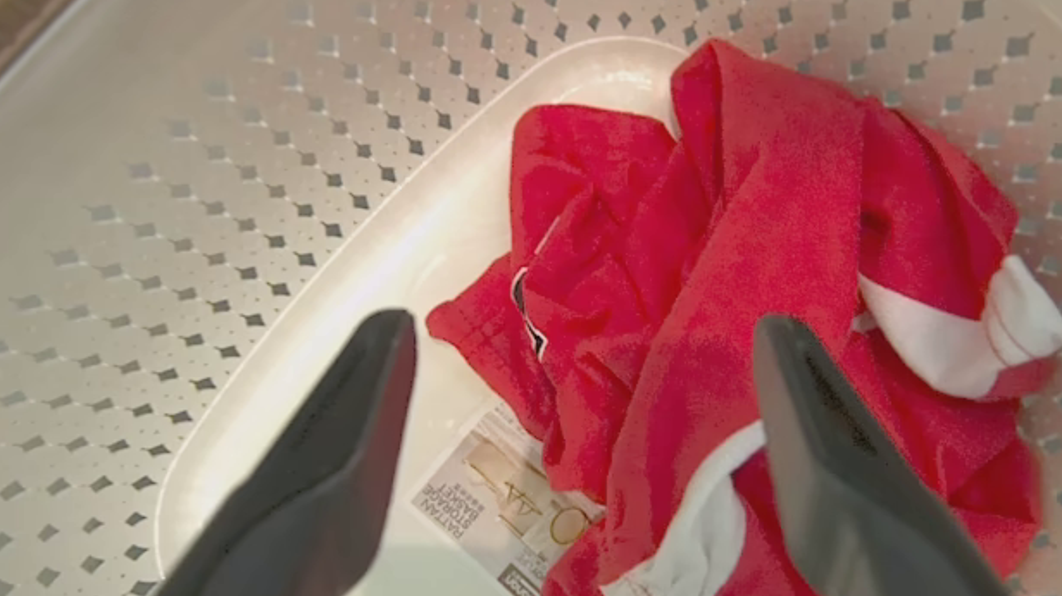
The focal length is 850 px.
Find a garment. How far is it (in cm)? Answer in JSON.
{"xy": [809, 212], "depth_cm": 22.0}
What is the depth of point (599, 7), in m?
0.245
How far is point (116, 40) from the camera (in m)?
0.153
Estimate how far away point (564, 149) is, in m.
0.255
